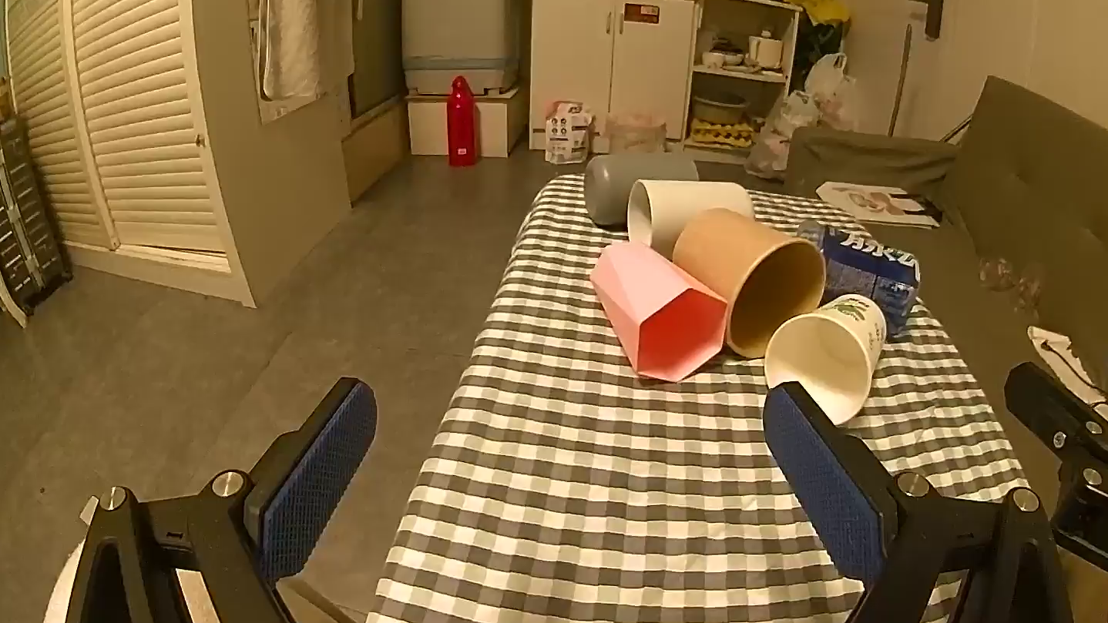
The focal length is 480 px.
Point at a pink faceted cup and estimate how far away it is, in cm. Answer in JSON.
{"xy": [654, 312], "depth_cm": 25.6}
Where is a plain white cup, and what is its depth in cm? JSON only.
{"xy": [682, 212], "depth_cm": 37.2}
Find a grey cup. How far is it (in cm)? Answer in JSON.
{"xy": [624, 181], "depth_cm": 43.0}
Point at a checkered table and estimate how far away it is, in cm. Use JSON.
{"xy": [624, 530], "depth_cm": 19.4}
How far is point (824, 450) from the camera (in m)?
0.079
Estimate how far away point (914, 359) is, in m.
0.290
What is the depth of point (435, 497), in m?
0.205
